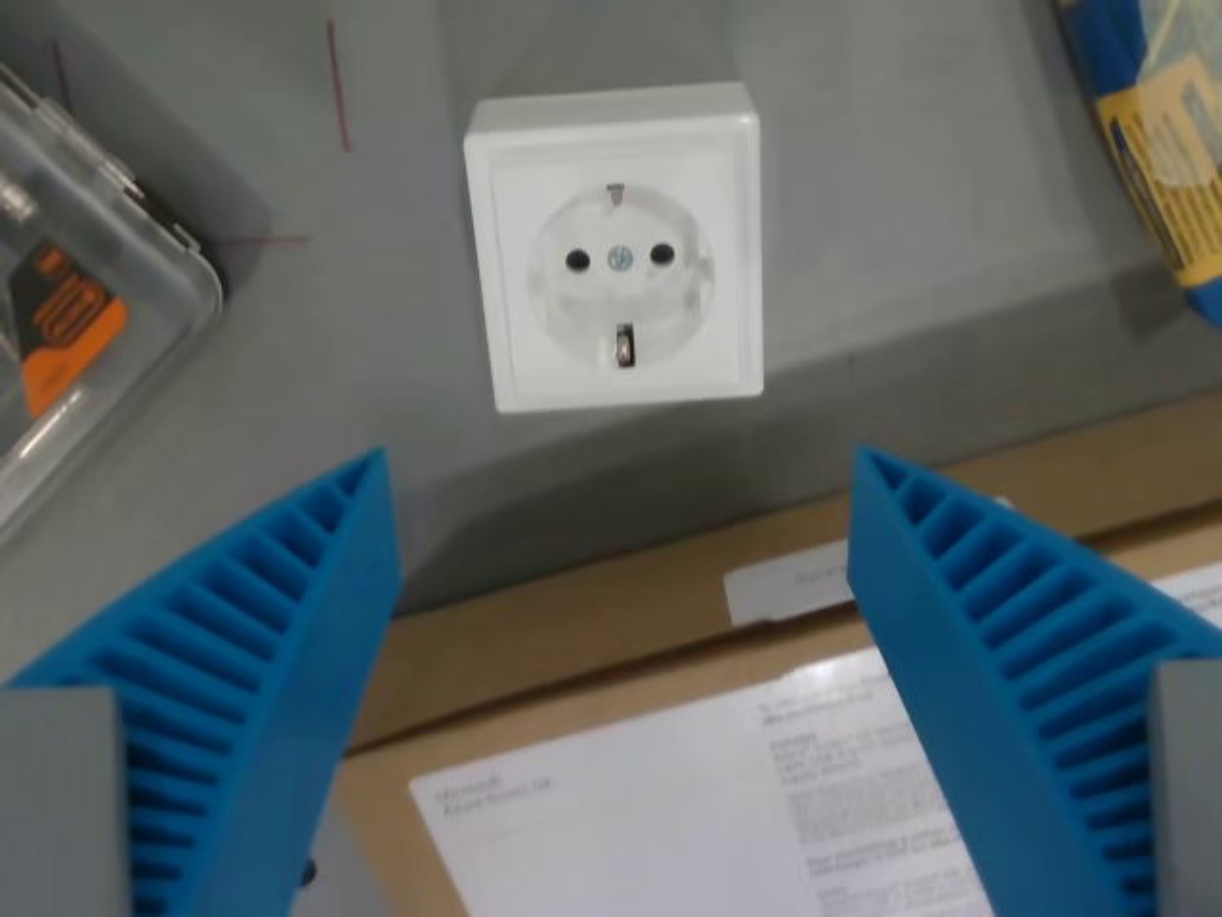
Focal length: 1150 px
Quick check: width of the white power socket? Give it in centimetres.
About 5.9 centimetres, judging by the image.

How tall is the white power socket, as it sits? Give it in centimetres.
I'd say 5.0 centimetres.

